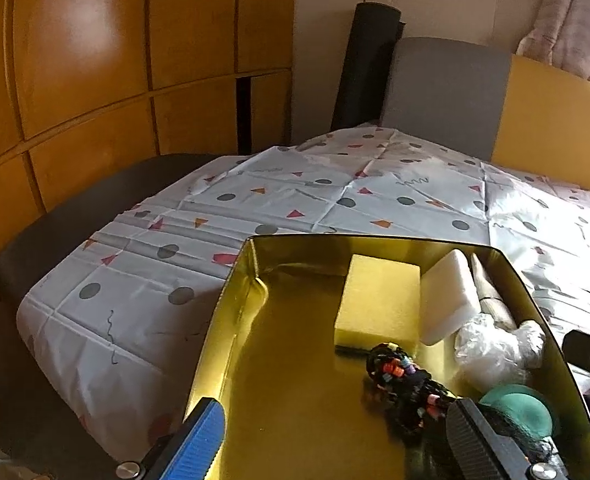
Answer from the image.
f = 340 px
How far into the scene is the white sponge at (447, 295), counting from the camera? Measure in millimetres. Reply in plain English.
About 256 millimetres.
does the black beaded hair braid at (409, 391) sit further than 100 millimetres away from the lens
yes
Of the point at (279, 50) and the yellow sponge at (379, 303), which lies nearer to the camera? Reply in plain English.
The yellow sponge at (379, 303) is closer.
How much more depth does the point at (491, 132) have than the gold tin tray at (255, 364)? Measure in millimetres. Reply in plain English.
The gap is 599 millimetres.
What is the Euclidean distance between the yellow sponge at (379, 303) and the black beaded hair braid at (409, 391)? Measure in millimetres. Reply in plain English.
Somewhere around 88 millimetres.
